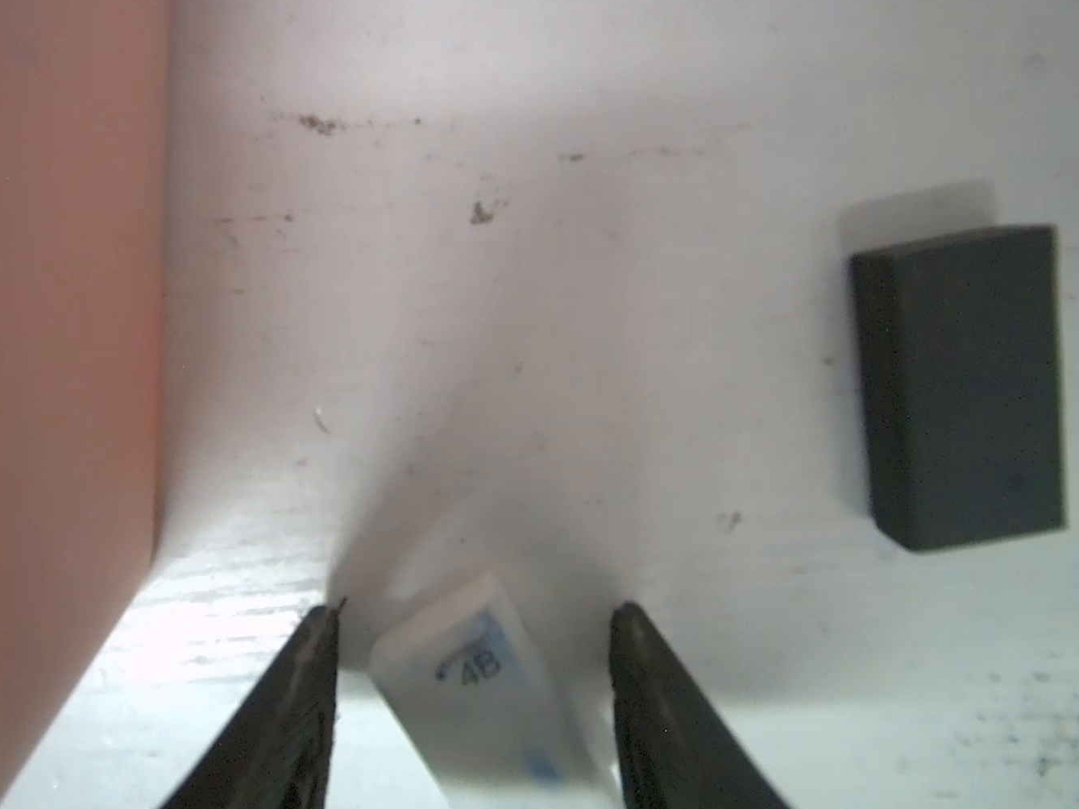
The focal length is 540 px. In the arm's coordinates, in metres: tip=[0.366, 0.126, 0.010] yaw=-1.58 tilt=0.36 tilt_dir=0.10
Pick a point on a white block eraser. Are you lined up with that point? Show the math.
White block eraser: at (472, 686)
Going straight down, the gripper lands at: (477, 636)
Offset right in the image ≈ -0.001 m
Offset up in the image ≈ -0.005 m
Image right, in the arm's axes = (cos(yaw), sin(yaw)) = (cos(-1.58), sin(-1.58)) = (-0.009, -1.000)
Image up, in the arm's axes = (-sin(yaw), cos(yaw)) = (1.000, -0.009)
Move = offset right × image right + offset up × image up = -0.001 × (-0.009, -1.000) + (-0.005) × (1.000, -0.009) = (-0.005, 0.001) m
Target = tip + move = (0.366, 0.126) + (-0.005, 0.001) = (0.361, 0.127) m
Distance to move = √((-0.005)² + 0.001²) = 0.005 m
Lined up (within 0.02 m)? 0.005 < 0.02, so yes
